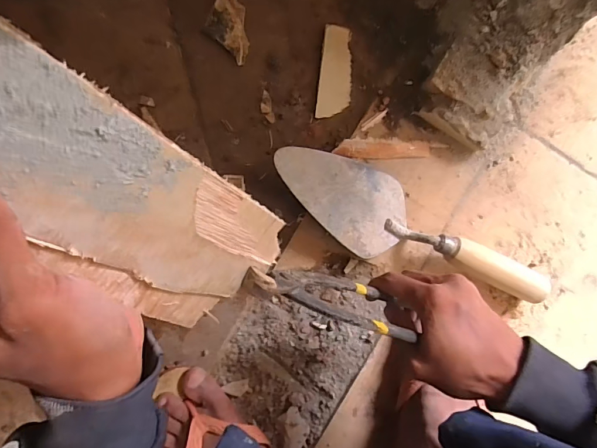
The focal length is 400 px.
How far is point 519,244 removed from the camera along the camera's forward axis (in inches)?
18.38

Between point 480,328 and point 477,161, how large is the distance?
22.7 centimetres

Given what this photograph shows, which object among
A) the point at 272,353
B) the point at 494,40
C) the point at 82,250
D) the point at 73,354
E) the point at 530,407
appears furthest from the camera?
the point at 272,353

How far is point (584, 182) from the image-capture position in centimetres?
46.8

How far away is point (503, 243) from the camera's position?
1.529ft

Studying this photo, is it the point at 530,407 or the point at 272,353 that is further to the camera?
the point at 272,353

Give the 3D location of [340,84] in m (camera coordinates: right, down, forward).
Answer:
(0.045, -0.149, 0.431)

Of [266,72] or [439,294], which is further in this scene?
[266,72]

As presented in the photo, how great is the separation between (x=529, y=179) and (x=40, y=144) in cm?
47.5

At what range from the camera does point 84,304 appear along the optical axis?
0.525 feet

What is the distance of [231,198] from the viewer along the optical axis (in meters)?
0.219

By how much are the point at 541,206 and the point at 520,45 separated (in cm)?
18.0

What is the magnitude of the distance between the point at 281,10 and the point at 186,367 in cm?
38.9

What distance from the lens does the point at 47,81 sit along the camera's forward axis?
147 millimetres

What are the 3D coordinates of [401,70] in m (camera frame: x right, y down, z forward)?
(0.109, -0.161, 0.426)

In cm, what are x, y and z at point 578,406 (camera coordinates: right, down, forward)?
(18.0, 11.7, 26.0)

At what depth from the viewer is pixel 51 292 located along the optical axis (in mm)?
152

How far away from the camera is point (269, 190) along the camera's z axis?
435 mm

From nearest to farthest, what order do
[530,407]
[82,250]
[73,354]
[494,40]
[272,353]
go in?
1. [73,354]
2. [82,250]
3. [530,407]
4. [494,40]
5. [272,353]

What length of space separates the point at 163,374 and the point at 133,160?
315 millimetres

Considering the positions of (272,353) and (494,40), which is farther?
(272,353)

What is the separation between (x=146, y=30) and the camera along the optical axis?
404 mm

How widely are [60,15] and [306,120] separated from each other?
25.2 cm
